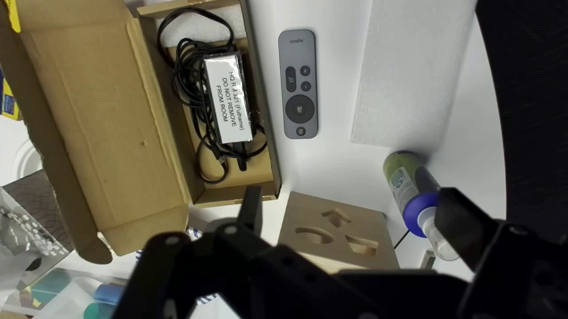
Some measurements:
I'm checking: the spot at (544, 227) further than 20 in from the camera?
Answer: Yes.
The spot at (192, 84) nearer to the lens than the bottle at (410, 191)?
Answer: No.
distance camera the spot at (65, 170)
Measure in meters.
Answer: About 0.380 m.
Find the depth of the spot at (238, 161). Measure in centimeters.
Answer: About 43.5 cm.
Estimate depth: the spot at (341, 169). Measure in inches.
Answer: About 18.2 in.
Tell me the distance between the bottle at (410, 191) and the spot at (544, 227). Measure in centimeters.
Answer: About 138.0 cm.
